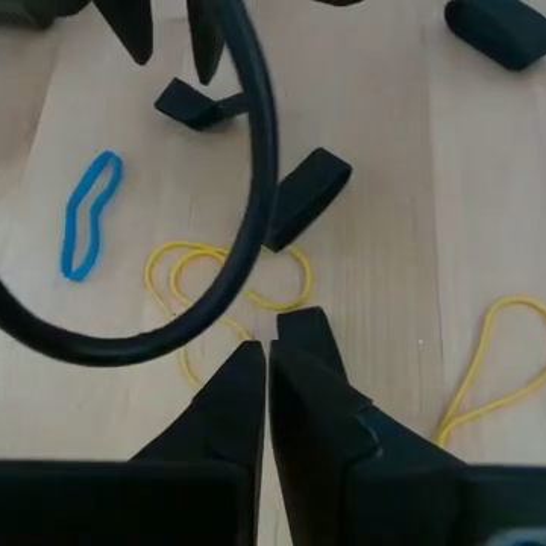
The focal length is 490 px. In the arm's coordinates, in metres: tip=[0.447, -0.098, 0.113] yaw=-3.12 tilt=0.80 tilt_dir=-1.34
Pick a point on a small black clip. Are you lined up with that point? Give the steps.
Small black clip: pixel (184, 103)
Spot straight below the gripper: (299, 431)
Gap right in the picture ≈ -0.050 m
Gap up in the picture ≈ 0.177 m
Picture right, in the arm's axes = (cos(yaw), sin(yaw)) = (cos(-3.12), sin(-3.12)) = (-1.000, -0.022)
Picture up, in the arm's axes = (-sin(yaw), cos(yaw)) = (0.022, -1.000)
Move = gap right × picture right + gap up × picture up = -0.050 × (-1.000, -0.022) + 0.177 × (0.022, -1.000) = (0.054, -0.176) m
New position = tip + move = (0.447, -0.098) + (0.054, -0.176) = (0.501, -0.274) m
Length of the move = √(0.054² + (-0.176)²) = 0.184 m
Lined up (within 0.02 m)? 0.184 ≥ 0.02, so no
